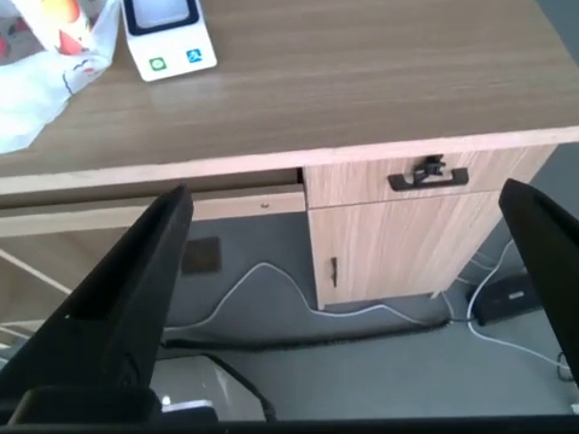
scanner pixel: [170, 36]
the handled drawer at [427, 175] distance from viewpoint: 49.0 cm
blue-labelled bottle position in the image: not in the image
